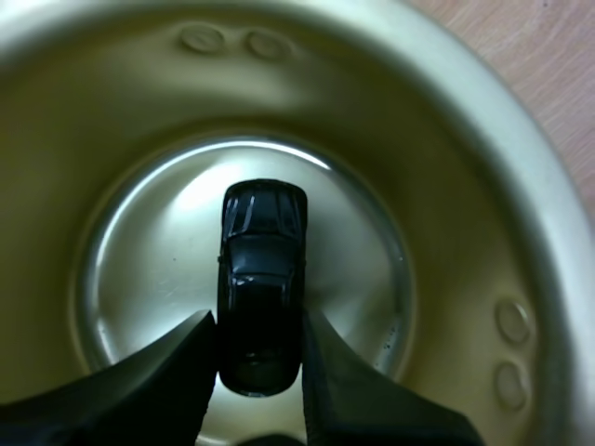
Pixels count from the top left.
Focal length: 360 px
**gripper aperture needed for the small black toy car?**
approximately 2.5 cm

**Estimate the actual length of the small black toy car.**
approximately 6.6 cm

